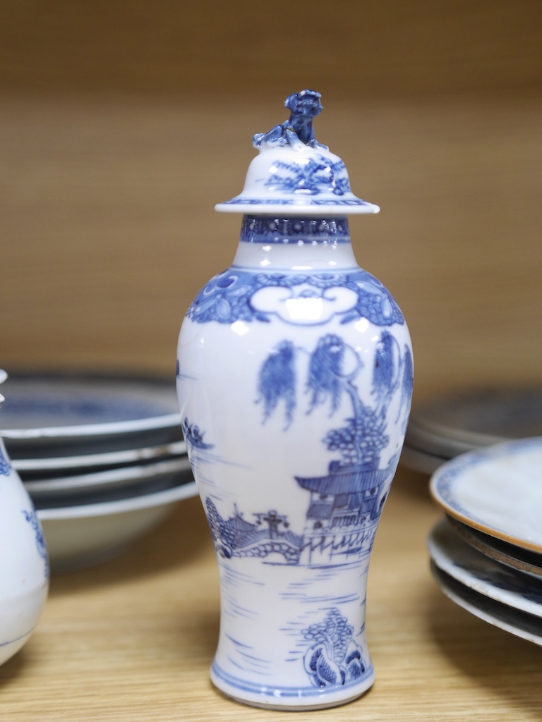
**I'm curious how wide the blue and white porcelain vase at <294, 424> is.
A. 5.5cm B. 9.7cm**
B

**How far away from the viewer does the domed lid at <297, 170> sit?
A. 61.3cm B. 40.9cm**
A

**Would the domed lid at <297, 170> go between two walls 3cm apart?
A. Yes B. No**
B

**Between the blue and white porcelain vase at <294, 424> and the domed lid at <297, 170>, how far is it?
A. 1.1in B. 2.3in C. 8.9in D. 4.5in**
D

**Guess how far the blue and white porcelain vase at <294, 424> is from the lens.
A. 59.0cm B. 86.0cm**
A

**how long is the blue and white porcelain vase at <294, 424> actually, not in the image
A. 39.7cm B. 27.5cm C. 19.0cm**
B

